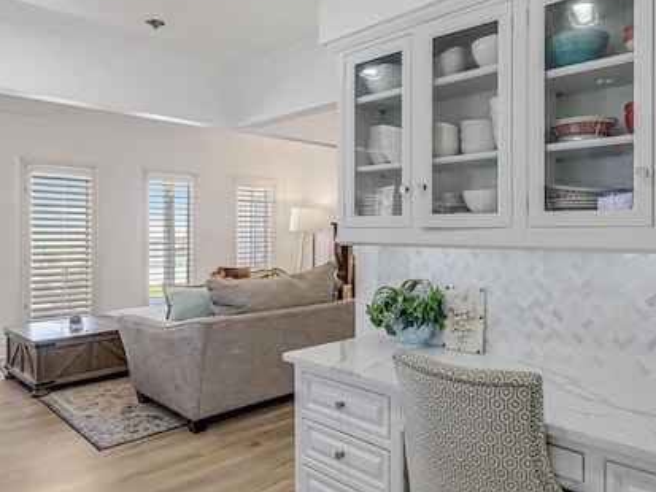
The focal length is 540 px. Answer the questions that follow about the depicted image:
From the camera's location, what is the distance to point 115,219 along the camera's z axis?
651 cm

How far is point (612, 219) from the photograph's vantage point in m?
1.55

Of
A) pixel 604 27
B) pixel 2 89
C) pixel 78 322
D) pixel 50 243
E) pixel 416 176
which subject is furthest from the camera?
pixel 50 243

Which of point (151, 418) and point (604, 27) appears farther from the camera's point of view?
point (151, 418)

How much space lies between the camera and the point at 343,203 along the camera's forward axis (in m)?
2.42

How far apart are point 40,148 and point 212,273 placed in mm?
2268

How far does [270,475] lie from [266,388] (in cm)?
105

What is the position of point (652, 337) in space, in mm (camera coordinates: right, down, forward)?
(1068, 301, 1702)

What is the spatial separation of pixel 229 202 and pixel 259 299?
3.68 meters

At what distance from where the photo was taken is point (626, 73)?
1541mm

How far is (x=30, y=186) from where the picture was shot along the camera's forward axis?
598 centimetres

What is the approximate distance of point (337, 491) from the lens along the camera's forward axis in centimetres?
206

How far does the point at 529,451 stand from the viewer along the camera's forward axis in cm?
134

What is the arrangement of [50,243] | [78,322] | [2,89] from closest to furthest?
[2,89]
[78,322]
[50,243]

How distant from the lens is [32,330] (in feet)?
16.4

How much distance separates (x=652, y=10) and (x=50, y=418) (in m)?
4.33

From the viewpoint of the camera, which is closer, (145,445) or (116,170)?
(145,445)

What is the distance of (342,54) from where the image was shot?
2.43m

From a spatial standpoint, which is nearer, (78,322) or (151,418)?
(151,418)

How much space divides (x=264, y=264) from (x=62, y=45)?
4515 mm

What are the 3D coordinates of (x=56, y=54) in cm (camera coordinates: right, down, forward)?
(-175, -124, 367)

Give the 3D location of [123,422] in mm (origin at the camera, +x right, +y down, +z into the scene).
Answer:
(-1399, 1219, 3916)

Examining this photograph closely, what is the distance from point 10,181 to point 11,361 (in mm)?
1869
